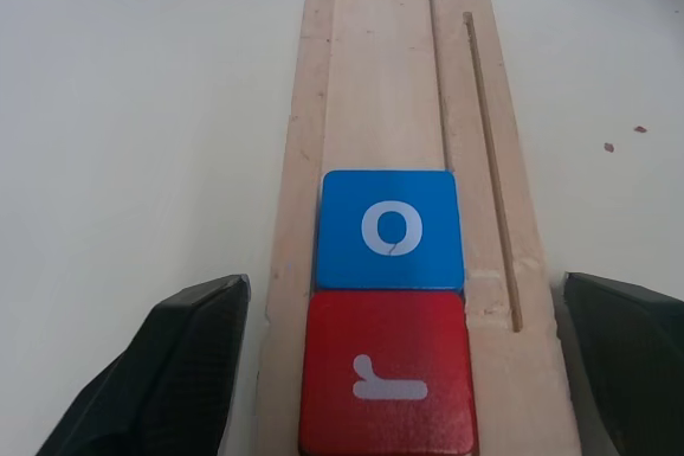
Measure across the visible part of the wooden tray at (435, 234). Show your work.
Real size: about 5.8 cm
Opposite edges: (276, 234), (536, 234)
Apparent size = 536 - 276 = 260 px
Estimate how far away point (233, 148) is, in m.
0.135
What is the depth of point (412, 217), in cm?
10.0
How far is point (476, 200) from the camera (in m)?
0.109
